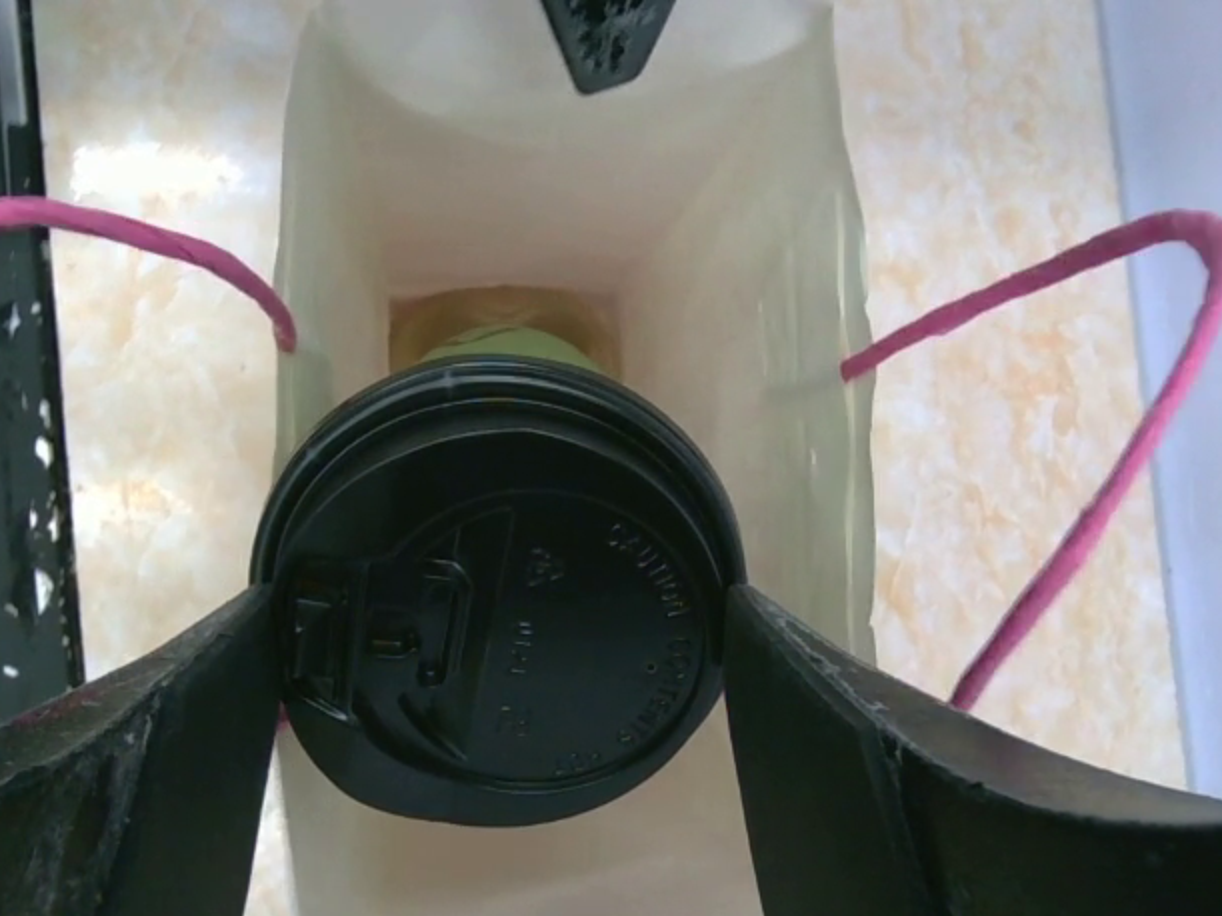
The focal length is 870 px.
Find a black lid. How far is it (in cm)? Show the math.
Pixel: (497, 551)
Edge pixels: (448, 361), (560, 816)
Span in pixels = sqrt((560 - 448)^2 + (816 - 361)^2) = 469 px
Real span: about 8.2 cm
Distance from the camera = focal length * real span / span in pixels = 870 * 8.2 / 469 = 15.2 cm
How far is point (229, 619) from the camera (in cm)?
12.3
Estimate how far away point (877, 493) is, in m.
0.539
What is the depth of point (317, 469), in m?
0.139
